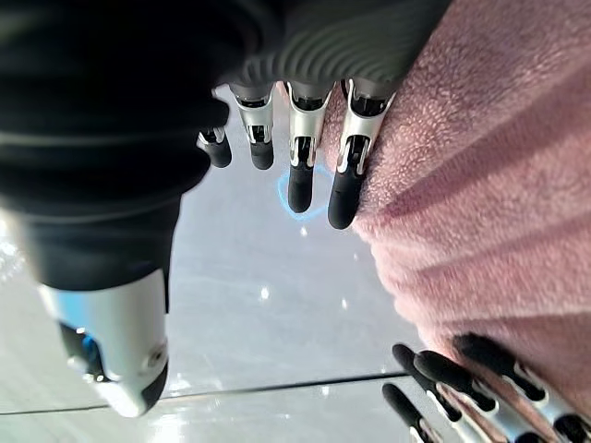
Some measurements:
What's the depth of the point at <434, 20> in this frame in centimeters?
7.1 centimetres
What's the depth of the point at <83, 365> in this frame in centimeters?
7.8 centimetres
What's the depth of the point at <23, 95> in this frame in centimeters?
4.5 centimetres
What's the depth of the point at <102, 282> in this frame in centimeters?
6.5 centimetres
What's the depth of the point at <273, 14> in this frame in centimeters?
6.3 centimetres
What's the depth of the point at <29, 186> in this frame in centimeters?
4.9 centimetres
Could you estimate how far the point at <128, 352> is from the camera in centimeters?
8.0 centimetres
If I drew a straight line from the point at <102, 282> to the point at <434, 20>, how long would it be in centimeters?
9.9 centimetres
